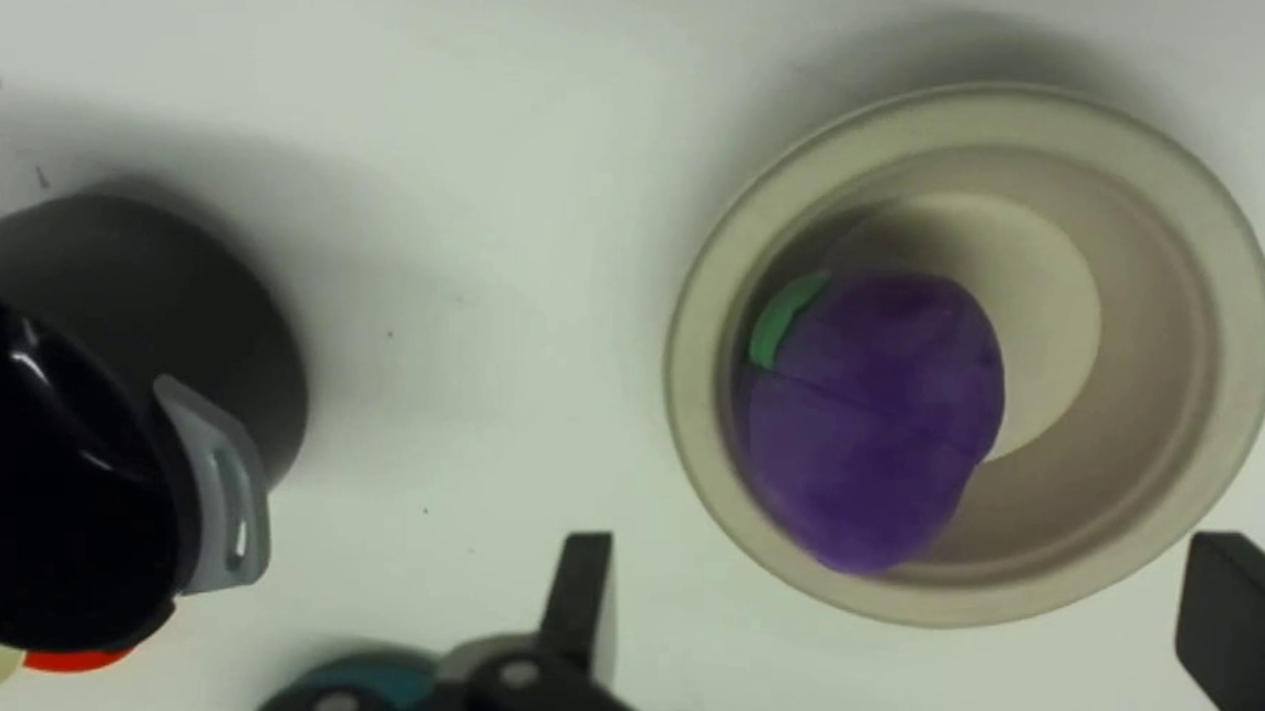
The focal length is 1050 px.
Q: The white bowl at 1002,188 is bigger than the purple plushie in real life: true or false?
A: true
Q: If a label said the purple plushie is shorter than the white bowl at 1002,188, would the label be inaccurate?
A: no
